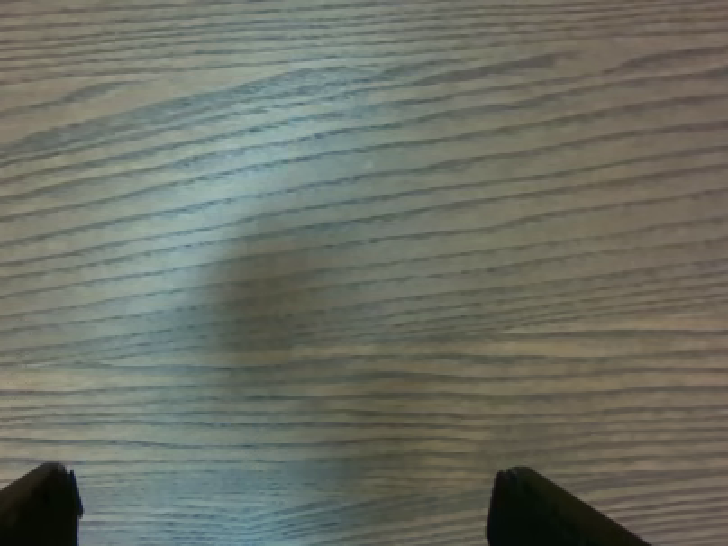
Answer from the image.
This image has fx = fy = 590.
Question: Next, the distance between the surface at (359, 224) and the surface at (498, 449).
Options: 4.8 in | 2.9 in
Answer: 4.8 in

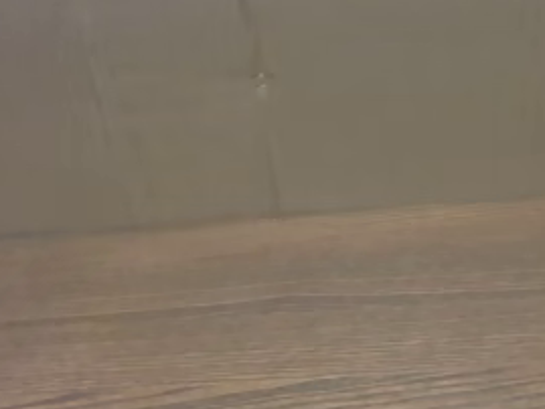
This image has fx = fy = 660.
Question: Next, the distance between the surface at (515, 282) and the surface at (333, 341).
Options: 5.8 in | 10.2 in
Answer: 5.8 in

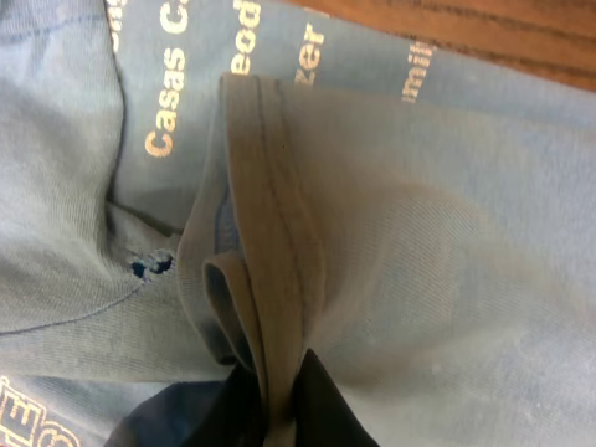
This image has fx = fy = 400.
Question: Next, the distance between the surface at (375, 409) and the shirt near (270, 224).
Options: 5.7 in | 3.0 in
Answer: 3.0 in

